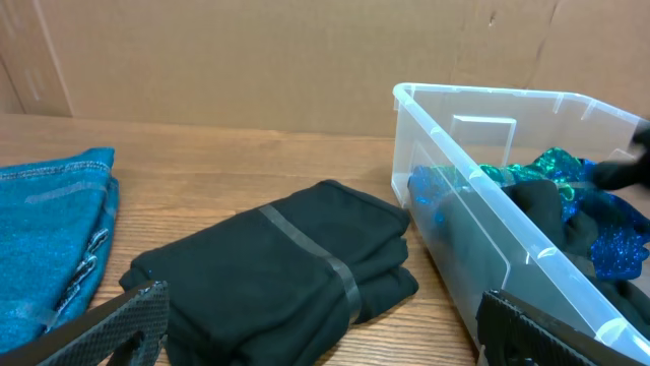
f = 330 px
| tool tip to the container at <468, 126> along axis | 370 mm |
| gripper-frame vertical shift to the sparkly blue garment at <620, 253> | Down: 121 mm |
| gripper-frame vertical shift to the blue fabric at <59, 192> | Down: 79 mm |
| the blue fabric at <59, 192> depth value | 326 mm |
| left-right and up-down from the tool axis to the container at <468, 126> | Right: 196 mm, then down: 56 mm |
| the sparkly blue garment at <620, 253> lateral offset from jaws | Right: 276 mm |
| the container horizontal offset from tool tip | Right: 196 mm |
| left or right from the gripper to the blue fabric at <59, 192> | Left |
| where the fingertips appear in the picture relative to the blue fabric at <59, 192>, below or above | Below |
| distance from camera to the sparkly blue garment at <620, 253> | 306 mm |
